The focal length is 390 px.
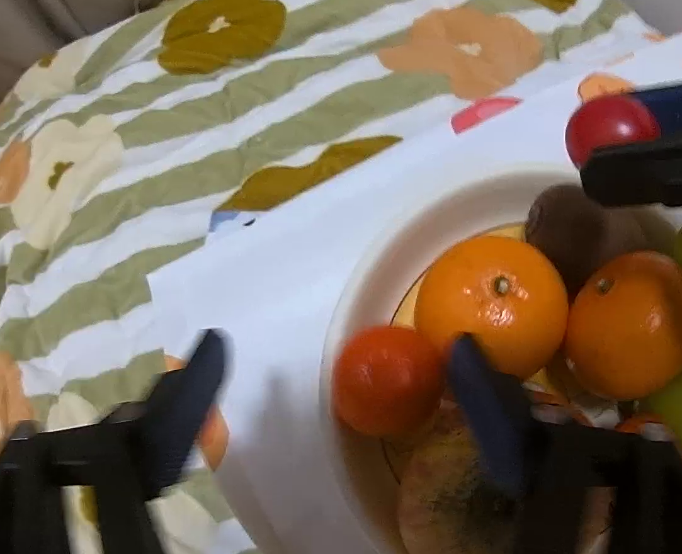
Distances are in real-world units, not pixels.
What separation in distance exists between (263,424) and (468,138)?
0.674ft

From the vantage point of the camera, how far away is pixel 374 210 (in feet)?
0.702

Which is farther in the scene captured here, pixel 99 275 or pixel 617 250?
pixel 99 275

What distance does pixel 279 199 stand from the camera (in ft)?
1.494

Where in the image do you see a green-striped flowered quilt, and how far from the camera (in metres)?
[153, 133], 0.510 metres

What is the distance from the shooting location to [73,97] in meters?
0.585

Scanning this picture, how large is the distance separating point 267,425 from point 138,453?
104 millimetres

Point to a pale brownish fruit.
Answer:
[449, 510]

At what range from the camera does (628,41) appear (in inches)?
11.07

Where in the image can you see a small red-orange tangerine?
(386, 379)

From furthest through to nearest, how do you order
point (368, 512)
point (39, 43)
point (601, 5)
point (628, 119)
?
point (39, 43), point (601, 5), point (368, 512), point (628, 119)

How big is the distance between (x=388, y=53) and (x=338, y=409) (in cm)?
56.0

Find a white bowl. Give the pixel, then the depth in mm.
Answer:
(342,304), 152 mm

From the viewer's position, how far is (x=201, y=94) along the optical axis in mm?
549

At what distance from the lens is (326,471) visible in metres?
0.155

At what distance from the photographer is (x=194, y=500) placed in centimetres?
35.0

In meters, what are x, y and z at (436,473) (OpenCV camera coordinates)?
(0.027, 0.057, 0.100)

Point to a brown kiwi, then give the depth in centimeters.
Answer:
[575, 227], 14.3 centimeters

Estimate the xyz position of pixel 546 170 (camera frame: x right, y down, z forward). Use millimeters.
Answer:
(101, -50, 165)

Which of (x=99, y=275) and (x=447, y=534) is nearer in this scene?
(x=447, y=534)

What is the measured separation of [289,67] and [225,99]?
0.114m

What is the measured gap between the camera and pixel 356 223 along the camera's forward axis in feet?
0.698

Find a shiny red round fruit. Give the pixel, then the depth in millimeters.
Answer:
(606,130), 88 millimeters
